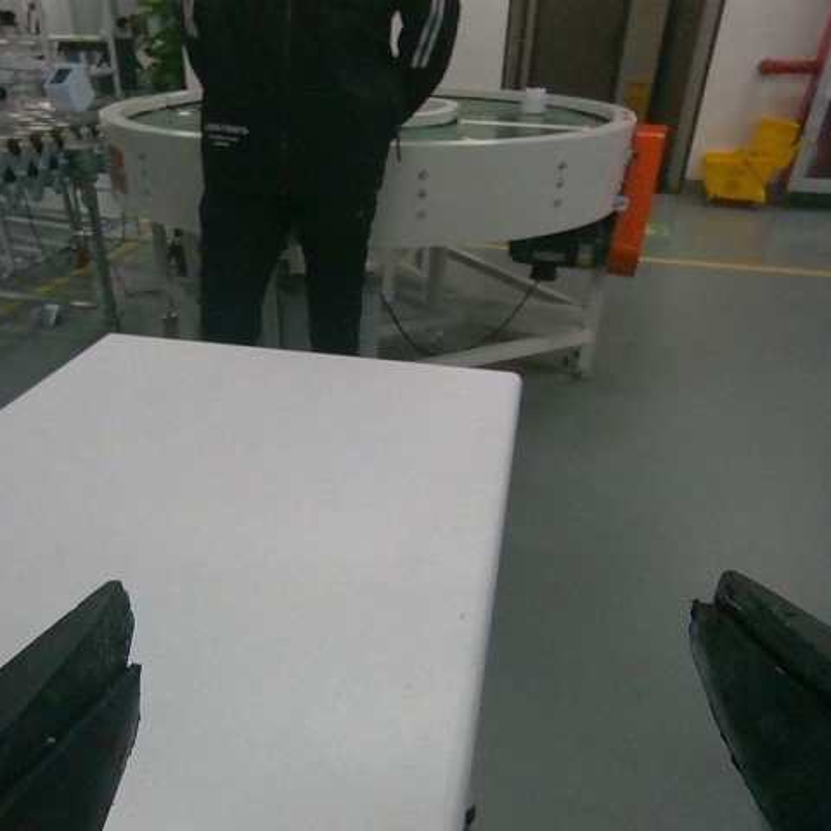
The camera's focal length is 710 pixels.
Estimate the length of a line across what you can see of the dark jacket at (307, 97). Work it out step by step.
Real size ≈ 46.8 cm
Edge pixels: (205, 97), (426, 97)
Apparent size = 426 - 205 = 221 px
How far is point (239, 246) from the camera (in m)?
1.442
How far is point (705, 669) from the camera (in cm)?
10.2
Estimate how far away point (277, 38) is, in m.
1.294
